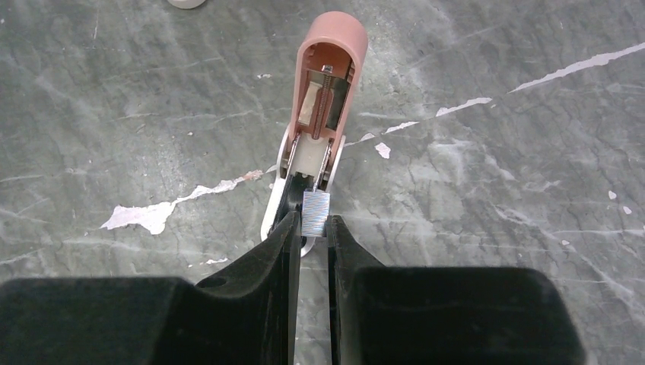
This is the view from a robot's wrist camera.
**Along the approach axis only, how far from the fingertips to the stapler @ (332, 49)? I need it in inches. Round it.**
approx. 1 in

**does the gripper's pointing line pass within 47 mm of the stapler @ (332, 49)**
no

